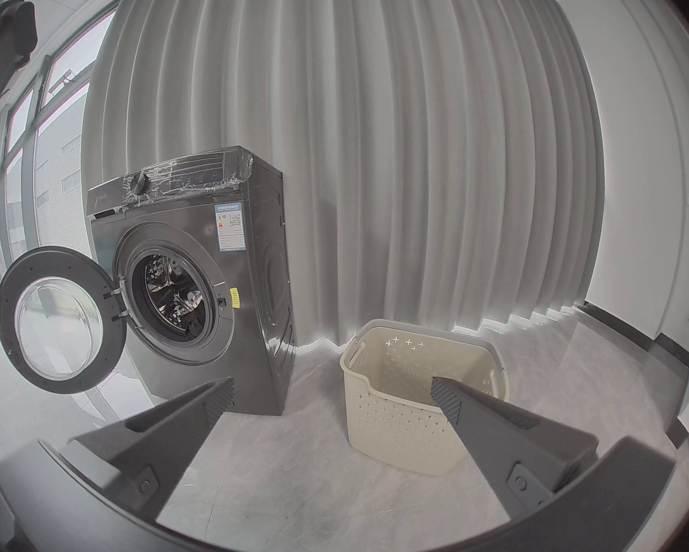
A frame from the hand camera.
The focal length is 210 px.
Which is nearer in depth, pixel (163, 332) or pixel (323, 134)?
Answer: Pixel (163, 332).
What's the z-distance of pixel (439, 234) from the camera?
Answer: ~93 cm.
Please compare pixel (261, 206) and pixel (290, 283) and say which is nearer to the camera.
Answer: Pixel (261, 206).
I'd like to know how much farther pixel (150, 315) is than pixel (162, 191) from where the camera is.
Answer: ~15 cm.
